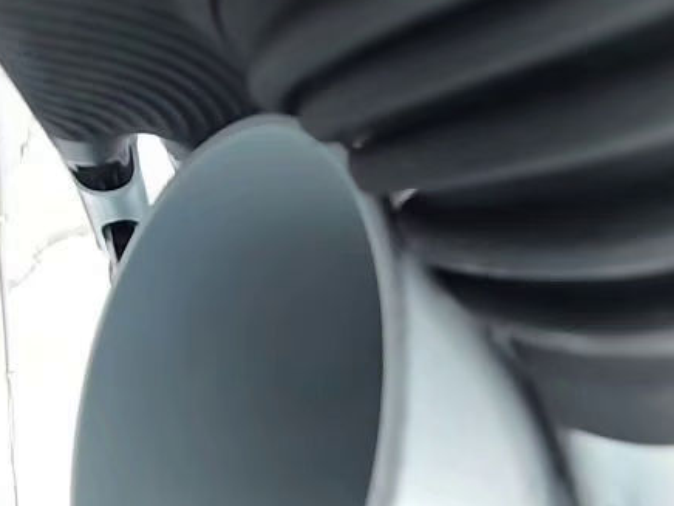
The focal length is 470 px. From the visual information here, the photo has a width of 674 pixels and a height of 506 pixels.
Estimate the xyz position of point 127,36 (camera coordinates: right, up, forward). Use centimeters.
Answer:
(-4.0, 4.1, 9.0)

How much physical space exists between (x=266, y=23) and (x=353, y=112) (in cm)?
1.9

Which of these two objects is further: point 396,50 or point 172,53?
point 172,53

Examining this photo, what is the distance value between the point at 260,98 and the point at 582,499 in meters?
0.086

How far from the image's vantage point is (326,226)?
12.1cm

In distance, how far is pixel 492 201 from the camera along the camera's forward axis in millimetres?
61

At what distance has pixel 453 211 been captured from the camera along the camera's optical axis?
6.5 cm

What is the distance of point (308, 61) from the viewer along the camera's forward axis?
6.7 cm

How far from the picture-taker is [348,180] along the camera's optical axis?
73 millimetres

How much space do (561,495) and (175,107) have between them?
0.360 feet

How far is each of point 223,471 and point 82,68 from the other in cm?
10.7

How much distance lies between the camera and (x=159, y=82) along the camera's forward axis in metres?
0.100

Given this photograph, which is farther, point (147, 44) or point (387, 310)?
point (147, 44)

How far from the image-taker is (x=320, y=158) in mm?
97

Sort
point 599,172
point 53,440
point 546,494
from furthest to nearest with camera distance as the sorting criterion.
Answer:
point 53,440
point 546,494
point 599,172

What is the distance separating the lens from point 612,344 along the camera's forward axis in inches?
2.44

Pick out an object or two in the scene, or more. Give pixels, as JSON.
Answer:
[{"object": "cup", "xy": [246, 401]}]

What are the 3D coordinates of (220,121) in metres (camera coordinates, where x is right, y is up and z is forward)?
(-0.027, 0.030, 0.108)
